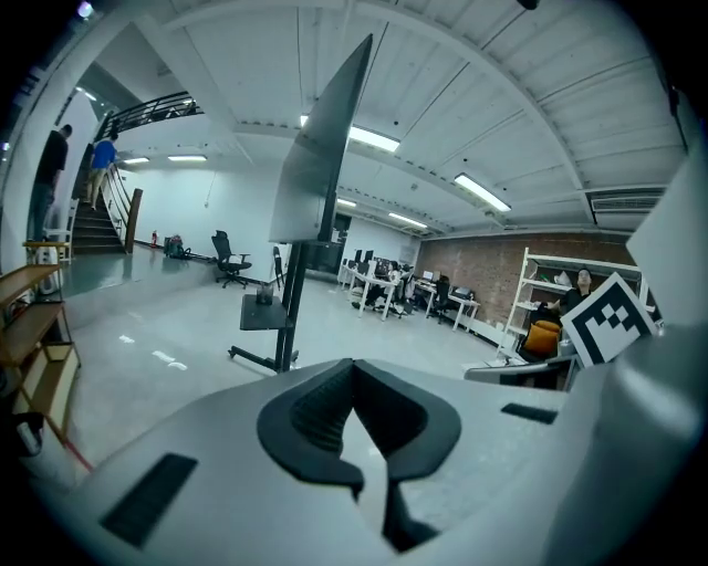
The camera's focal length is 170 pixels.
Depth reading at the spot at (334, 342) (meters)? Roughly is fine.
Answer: 1.9
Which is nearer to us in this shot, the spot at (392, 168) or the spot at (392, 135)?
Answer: spot at (392, 135)
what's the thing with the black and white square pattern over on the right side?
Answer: It's a fiducial marker board with a black and white pattern.
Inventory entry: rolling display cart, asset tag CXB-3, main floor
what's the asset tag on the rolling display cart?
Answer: CXB-3
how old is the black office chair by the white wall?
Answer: I can't tell the chair's age from the photo.
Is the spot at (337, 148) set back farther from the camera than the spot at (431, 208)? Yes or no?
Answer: No
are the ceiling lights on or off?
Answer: They're on.
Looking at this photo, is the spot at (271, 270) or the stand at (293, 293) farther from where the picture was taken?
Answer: spot at (271, 270)
